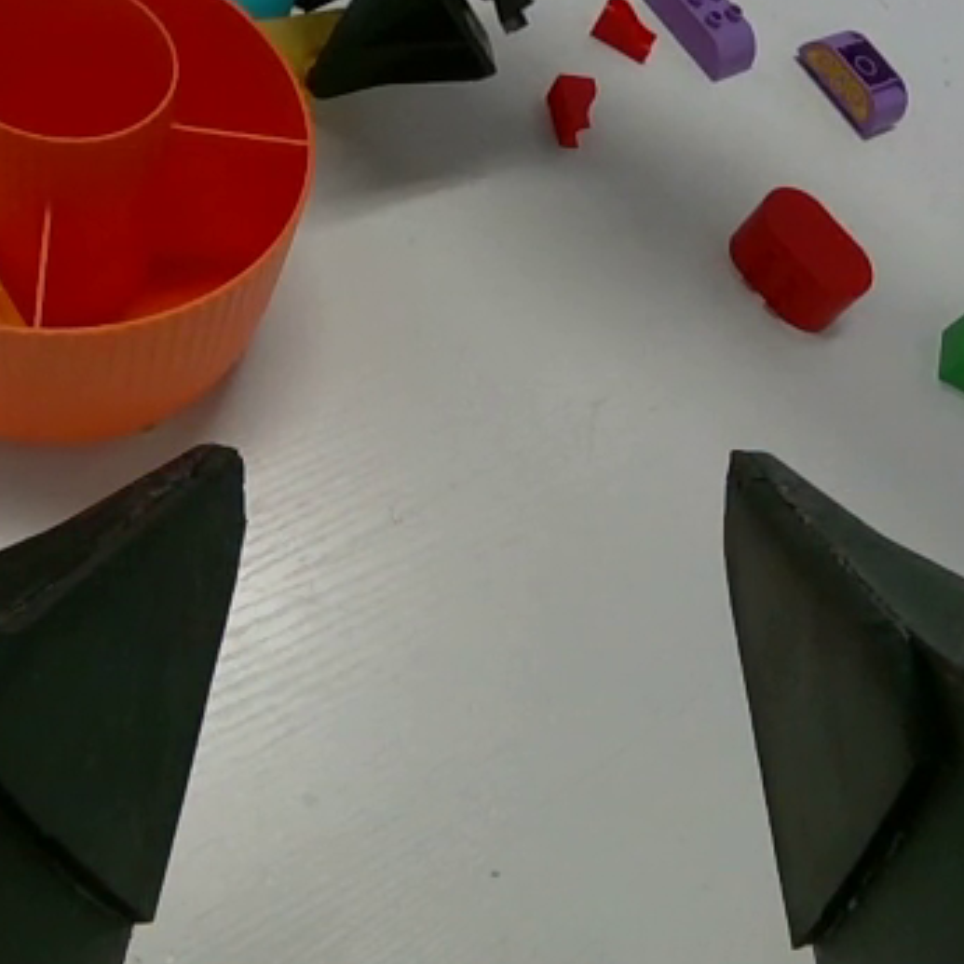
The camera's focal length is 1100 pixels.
the on-screen vertical direction for getting the central cup to the red rounded block at <797, 252> is down
The round orange ribbed dish at <219, 210> is placed, relative to the central cup, to the right in this shot.
toward the red rounded block at <797, 252>, the camera-relative depth direction for the central cup: farther
Left/right direction to push the round orange ribbed dish at <219, 210> to the red rounded block at <797, 252>: right.
